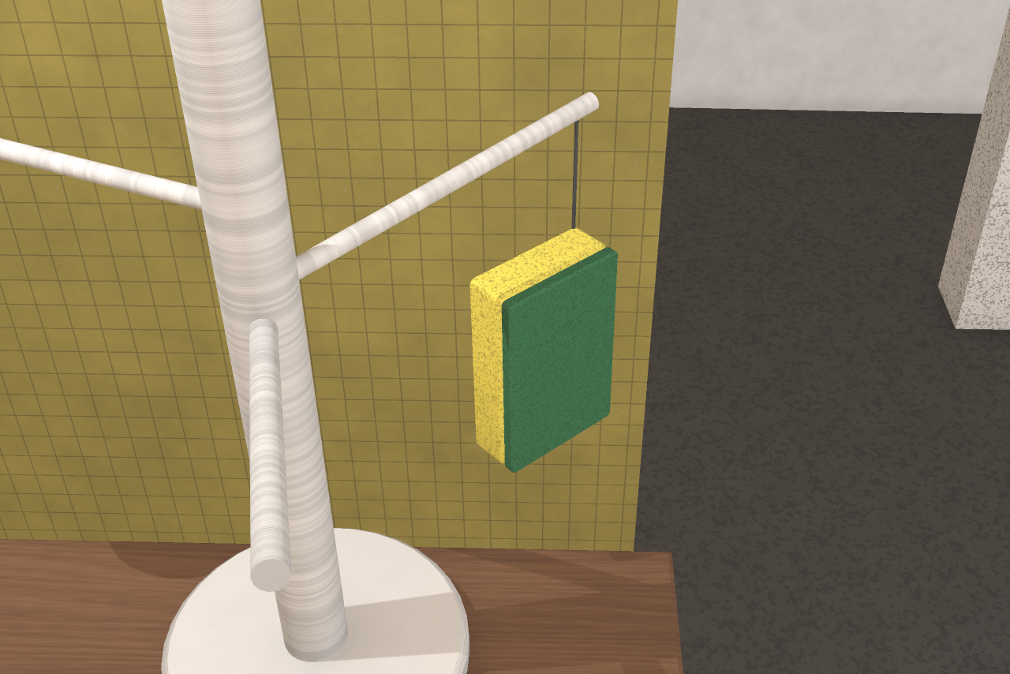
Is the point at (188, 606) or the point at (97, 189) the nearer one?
The point at (188, 606)
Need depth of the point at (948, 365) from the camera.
1.978 meters
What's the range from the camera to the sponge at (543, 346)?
0.484 meters
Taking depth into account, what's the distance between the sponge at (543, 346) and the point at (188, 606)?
0.191 meters
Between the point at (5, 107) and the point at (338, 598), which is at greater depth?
The point at (5, 107)
